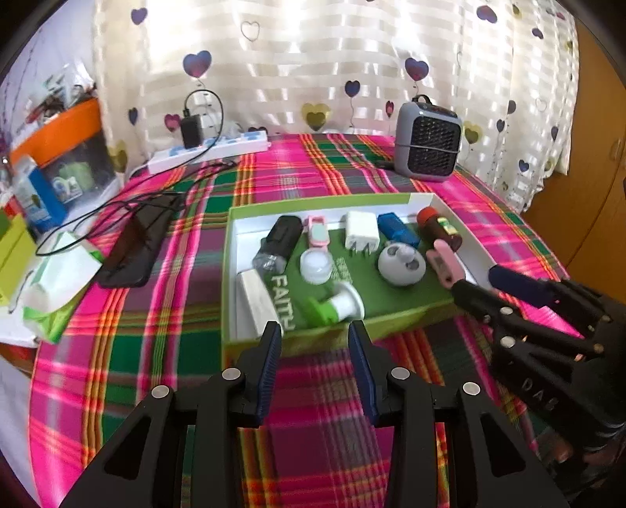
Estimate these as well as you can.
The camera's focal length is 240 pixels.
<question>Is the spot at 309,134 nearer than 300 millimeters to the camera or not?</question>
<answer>Nope.</answer>
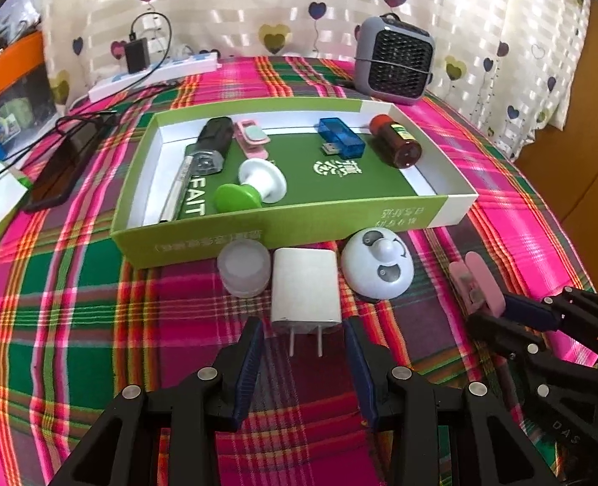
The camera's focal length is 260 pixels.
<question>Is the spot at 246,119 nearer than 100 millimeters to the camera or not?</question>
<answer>Nope.</answer>
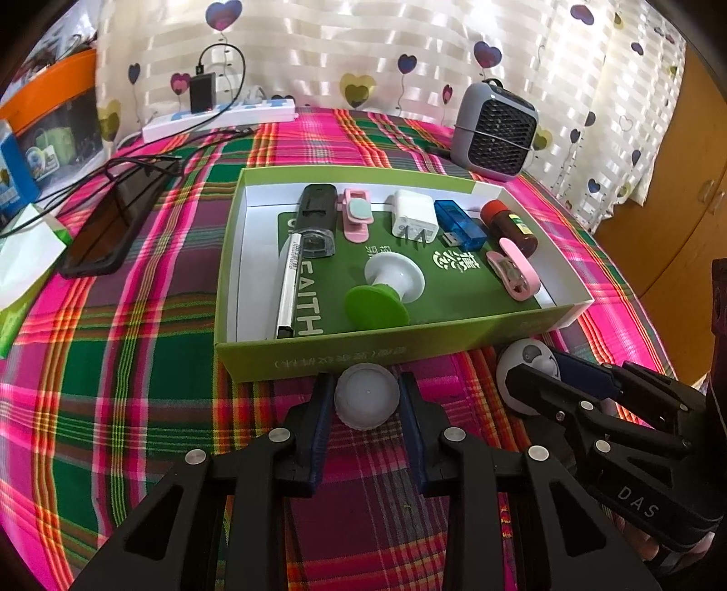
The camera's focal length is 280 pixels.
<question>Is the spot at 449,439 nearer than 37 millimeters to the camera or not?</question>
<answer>Nope.</answer>
